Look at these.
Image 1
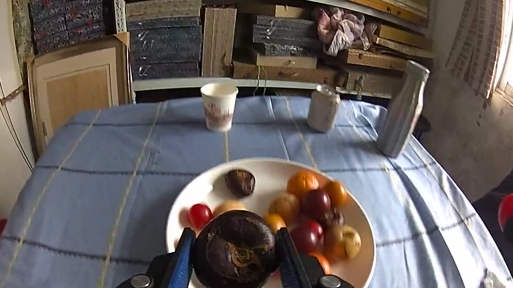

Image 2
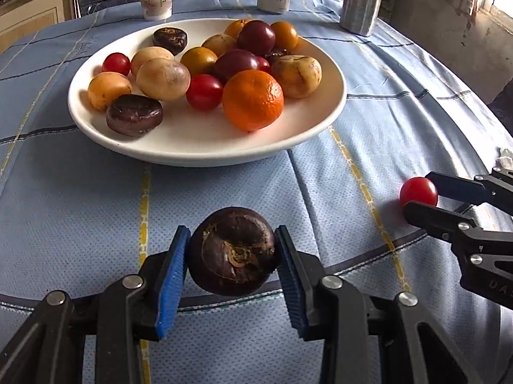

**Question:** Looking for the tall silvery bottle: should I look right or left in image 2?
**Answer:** Right.

